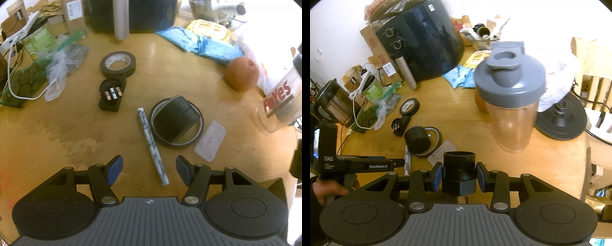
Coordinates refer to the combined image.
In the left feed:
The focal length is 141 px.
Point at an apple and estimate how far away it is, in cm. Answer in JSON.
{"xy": [241, 73], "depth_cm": 22.3}
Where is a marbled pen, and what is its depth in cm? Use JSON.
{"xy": [152, 145], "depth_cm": 19.2}
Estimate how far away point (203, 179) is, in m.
0.078
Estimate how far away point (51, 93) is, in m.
0.231
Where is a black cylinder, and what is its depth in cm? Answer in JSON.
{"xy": [175, 118], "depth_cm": 16.8}
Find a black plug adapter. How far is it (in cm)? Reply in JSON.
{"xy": [111, 96], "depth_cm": 19.8}
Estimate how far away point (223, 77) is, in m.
0.277
